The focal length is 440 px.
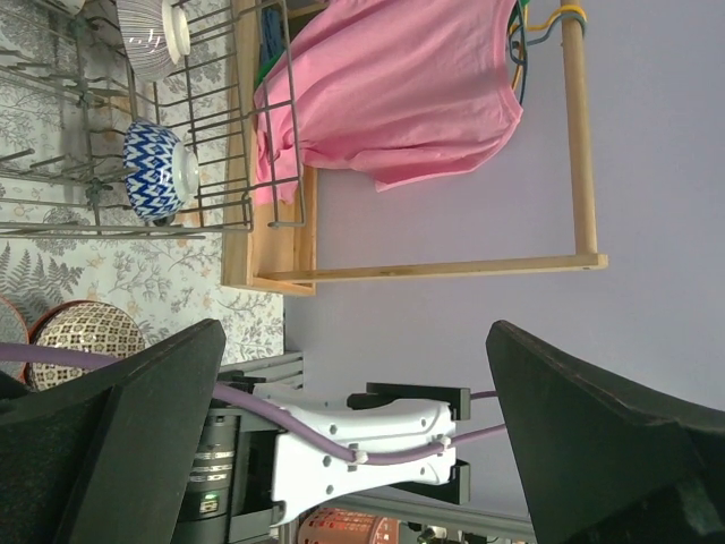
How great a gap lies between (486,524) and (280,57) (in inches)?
35.18

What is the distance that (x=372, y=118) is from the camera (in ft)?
2.80

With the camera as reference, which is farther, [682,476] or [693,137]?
[693,137]

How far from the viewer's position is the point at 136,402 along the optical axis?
0.10m

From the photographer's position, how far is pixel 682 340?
2.296 ft

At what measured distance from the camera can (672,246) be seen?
28.01 inches

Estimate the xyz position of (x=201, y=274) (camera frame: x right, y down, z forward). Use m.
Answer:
(-0.262, -0.006, 0.703)

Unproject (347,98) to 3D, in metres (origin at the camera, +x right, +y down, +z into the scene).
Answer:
(-0.032, -0.335, 0.814)

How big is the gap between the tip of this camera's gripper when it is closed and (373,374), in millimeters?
792

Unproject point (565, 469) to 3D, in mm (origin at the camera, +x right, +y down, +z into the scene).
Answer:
(44, 42, 96)

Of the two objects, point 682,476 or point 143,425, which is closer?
point 682,476

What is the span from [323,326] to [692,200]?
71.7 centimetres

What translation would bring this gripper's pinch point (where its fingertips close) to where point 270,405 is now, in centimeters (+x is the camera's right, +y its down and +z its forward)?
(-4.8, 5.1, 9.4)

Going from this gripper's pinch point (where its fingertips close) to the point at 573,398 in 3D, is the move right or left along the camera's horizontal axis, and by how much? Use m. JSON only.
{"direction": "right", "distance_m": 0.048}

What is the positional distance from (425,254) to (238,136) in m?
0.41

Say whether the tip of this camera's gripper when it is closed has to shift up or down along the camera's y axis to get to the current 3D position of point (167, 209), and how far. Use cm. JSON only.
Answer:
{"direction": "up", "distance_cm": 10.0}

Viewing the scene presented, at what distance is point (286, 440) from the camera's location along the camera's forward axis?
0.811ft

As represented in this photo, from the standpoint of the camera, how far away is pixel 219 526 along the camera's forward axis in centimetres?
21.1

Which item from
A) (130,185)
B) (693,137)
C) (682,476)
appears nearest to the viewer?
(682,476)

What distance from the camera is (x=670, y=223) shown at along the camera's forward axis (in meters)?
0.71

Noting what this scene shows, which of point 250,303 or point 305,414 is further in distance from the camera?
point 250,303

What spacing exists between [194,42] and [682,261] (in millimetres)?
871

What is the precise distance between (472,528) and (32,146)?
0.88 metres

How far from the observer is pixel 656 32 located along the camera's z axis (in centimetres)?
73.1

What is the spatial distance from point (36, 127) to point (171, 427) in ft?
1.70

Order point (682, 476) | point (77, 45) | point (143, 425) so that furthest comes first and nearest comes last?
point (77, 45) > point (143, 425) > point (682, 476)

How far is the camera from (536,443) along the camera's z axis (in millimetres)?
112
